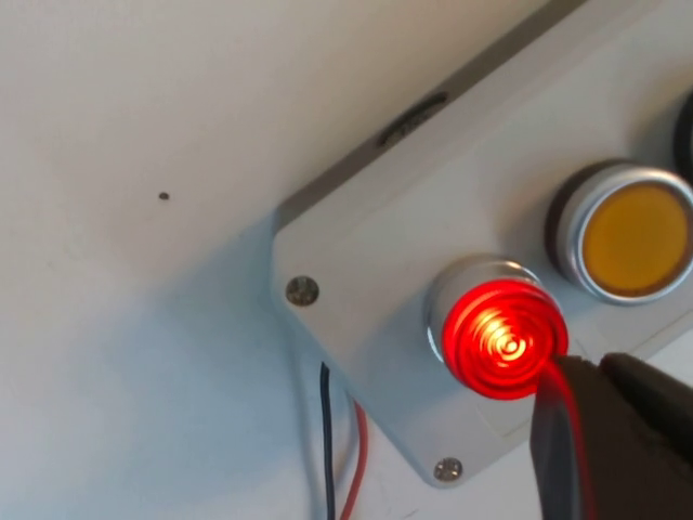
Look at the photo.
Operator: Depth reading at the button switch @ (505,338)? No need to be exact.
Robot: Around 14 centimeters.
Operator: Along the viewing direction, how far away is the spot at pixel (331,126)? No need to be exact.
Robot: Around 21 centimeters.
Operator: How far is the button switch @ (505,338) away from the spot at pixel (53,151)? No need to be exact.
Robot: Around 16 centimeters.
Operator: Estimate the true distance between the spot at pixel (331,126) and the spot at pixel (239,416). No need to be exact.
Robot: Around 11 centimeters.
Operator: What distance is there between the spot at pixel (395,59) and the spot at pixel (53,100)? No need to be exact.
Robot: Around 11 centimeters.
Operator: the depth at the spot at pixel (53,151)? No need to be exact.
Robot: Around 22 centimeters.
